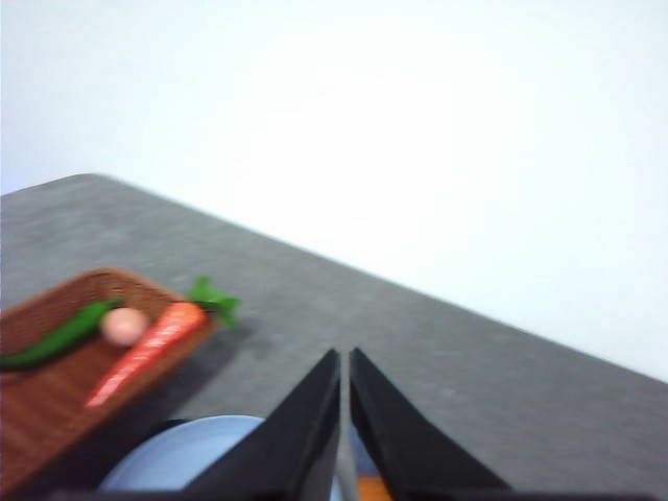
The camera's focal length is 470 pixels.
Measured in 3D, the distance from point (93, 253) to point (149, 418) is 0.363 m.
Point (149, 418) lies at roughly 0.490 m from the camera.
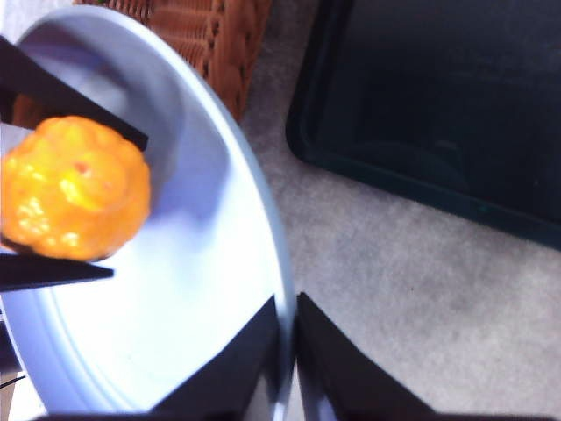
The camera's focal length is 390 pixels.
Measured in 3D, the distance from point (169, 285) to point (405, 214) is 0.125 m.
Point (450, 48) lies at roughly 0.200 m from the camera.
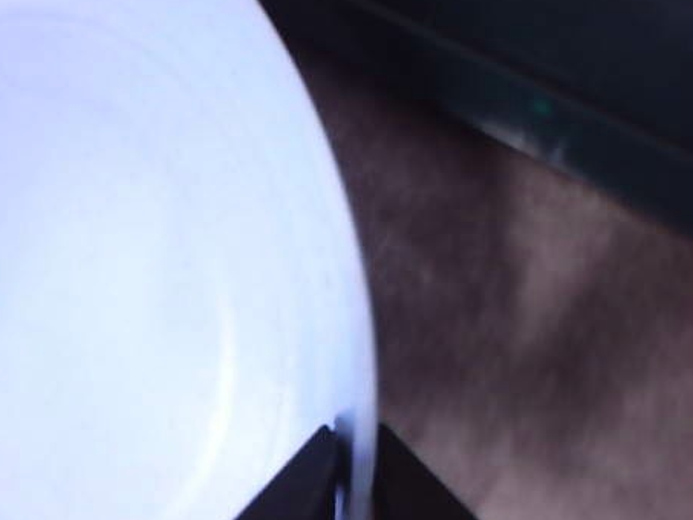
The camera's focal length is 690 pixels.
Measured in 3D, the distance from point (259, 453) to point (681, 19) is 0.113 m.
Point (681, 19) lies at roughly 0.108 m from the camera.
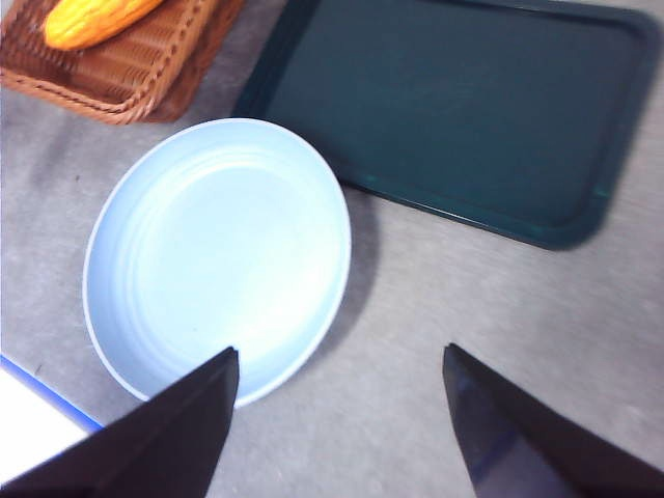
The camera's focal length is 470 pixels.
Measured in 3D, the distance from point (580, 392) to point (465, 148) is 0.158 m.
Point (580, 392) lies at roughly 0.248 m from the camera.
